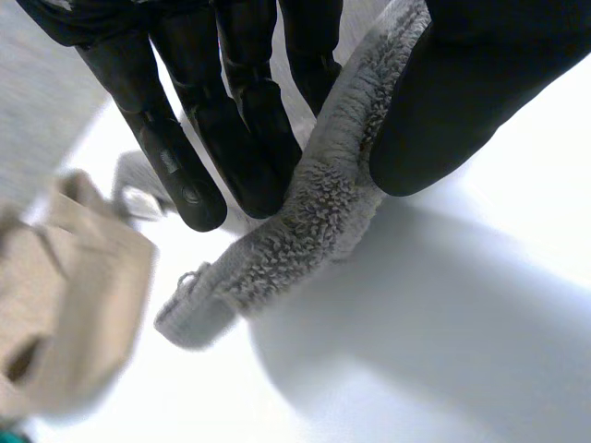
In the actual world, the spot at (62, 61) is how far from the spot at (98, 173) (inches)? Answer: 10.6 inches
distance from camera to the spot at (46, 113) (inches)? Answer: 23.5 inches
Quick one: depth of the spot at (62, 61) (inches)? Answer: 23.2 inches
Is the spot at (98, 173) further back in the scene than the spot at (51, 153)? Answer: No
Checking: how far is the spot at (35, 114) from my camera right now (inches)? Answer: 23.1 inches
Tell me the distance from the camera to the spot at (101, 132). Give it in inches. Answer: 22.4 inches
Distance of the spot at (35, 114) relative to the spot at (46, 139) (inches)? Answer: 1.6 inches
